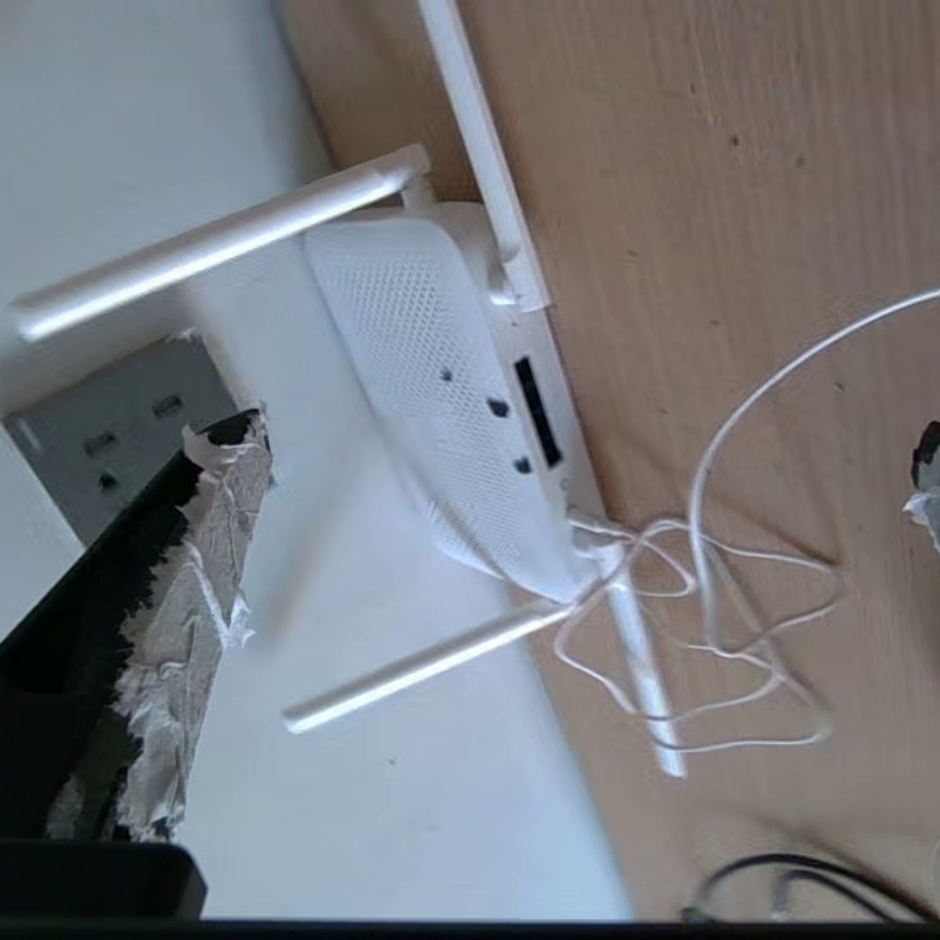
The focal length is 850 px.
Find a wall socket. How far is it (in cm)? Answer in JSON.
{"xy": [99, 435], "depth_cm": 36.4}
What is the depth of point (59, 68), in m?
0.332
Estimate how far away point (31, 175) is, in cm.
33.4
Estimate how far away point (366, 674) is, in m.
0.491
